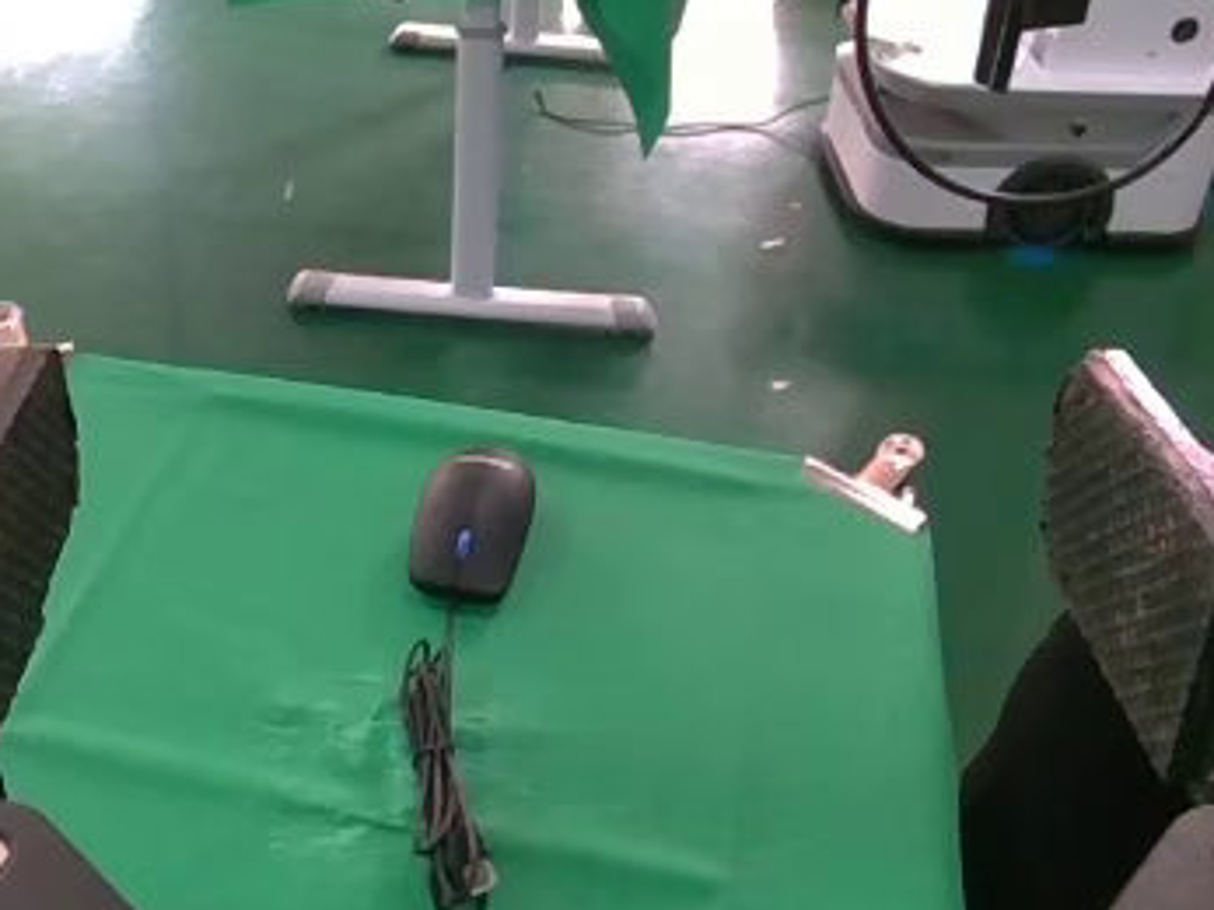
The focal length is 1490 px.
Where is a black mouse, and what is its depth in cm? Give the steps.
Position in the image: (474, 523)
Edge pixels: (456, 605), (487, 450)
Apparent size = sqrt((487 - 456)**2 + (605 - 450)**2) = 158 px
Real size ~ 9.1 cm
Depth = focal length * real size / apparent size = 1490 * 9.1 / 158 = 85.8 cm
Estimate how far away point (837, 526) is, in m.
0.826
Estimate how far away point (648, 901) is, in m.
0.660
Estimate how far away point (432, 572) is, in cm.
79.5
